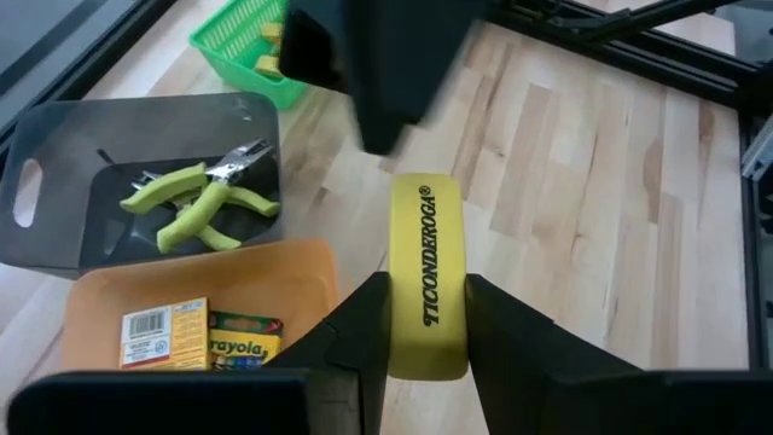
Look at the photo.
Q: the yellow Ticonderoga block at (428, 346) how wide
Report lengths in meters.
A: 0.018 meters
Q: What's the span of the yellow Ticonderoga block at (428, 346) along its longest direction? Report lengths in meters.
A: 0.055 meters
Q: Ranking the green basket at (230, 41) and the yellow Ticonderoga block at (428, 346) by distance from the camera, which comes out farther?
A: The green basket
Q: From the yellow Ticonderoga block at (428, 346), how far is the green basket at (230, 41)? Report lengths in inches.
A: 17.3 inches
